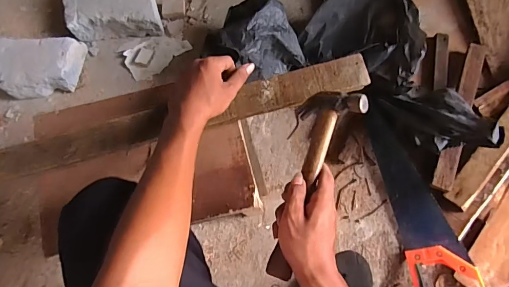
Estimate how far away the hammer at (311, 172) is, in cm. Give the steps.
Opposite edges: (352, 93), (269, 275)
Real size across the line of sight ≈ 25.9 cm
Size in the image = √((352 - 269)² + (275 - 93)²) = 200 px
Focal length ≈ 370 px
Depth = focal length · real size / size in the image = 370 · 25.9 / 200 = 47.9 cm
